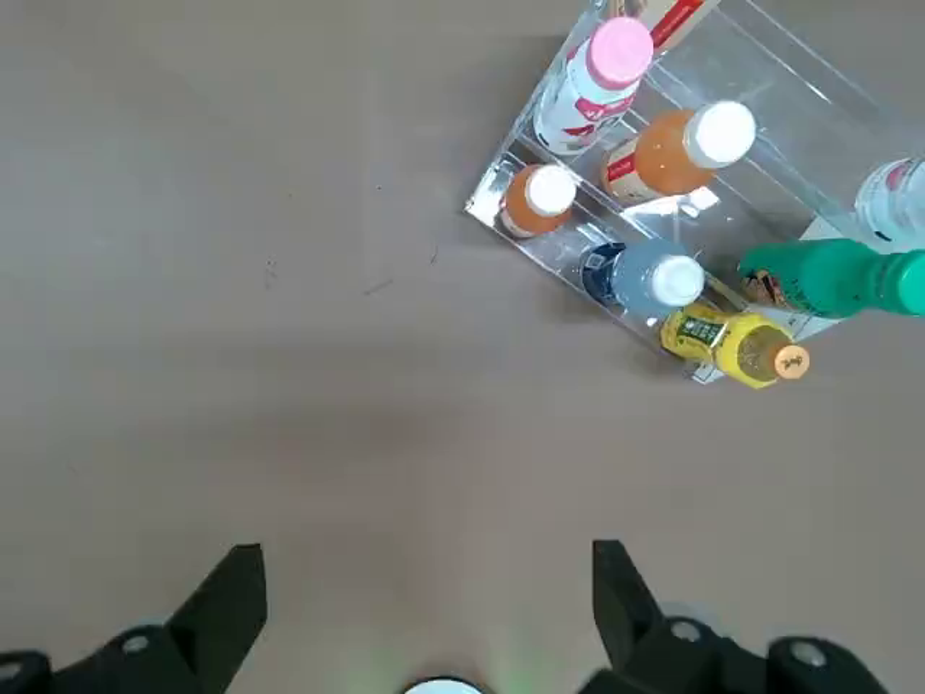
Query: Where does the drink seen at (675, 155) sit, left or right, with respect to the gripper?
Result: The lateral correction needed for the drink seen at (675, 155) is to the right.
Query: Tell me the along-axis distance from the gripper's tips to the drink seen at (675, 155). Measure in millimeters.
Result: The gripper's remaining advance to be level with the drink seen at (675, 155) is 249 mm.
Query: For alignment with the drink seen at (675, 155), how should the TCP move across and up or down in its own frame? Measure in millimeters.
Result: To center the drink seen at (675, 155) on the tool axis, the gripper moves 153 mm right and 161 mm up.
